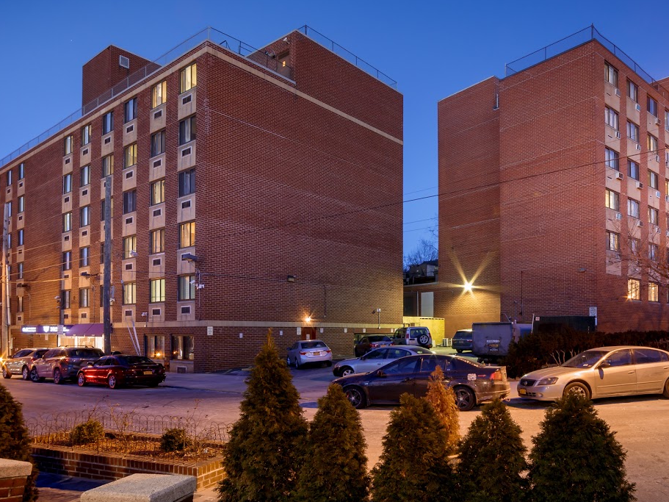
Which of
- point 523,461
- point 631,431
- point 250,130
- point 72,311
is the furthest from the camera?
point 72,311

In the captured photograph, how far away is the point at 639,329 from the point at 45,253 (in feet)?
147

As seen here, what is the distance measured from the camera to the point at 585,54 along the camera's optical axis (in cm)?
3859

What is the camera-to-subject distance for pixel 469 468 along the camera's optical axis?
4870mm

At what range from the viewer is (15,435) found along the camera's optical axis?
6.90 metres

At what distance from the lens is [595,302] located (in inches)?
1508

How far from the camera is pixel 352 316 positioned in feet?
148

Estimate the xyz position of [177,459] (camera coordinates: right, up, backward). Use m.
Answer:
(-2.04, -2.73, -9.07)

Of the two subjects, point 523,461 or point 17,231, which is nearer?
point 523,461

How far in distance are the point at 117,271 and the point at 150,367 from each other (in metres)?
14.9

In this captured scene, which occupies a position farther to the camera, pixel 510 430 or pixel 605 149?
pixel 605 149

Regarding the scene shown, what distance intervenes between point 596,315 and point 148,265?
26.9 m

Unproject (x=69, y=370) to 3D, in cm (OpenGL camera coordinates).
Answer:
(-1224, -545, -3224)

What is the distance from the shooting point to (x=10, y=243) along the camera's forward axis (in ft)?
199

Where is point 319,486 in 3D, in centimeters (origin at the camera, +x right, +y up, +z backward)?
(-10, -177, -507)

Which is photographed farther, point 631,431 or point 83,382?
point 83,382

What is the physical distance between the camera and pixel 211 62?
36189mm

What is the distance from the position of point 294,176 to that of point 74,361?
1646 centimetres

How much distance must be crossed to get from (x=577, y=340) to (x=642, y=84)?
87.9 ft

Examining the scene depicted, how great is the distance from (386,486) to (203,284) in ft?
103

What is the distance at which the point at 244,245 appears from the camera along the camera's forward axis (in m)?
37.9

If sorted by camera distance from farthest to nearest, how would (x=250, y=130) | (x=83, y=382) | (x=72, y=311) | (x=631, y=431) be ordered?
(x=72, y=311)
(x=250, y=130)
(x=83, y=382)
(x=631, y=431)

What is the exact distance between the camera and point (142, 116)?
41.3 meters
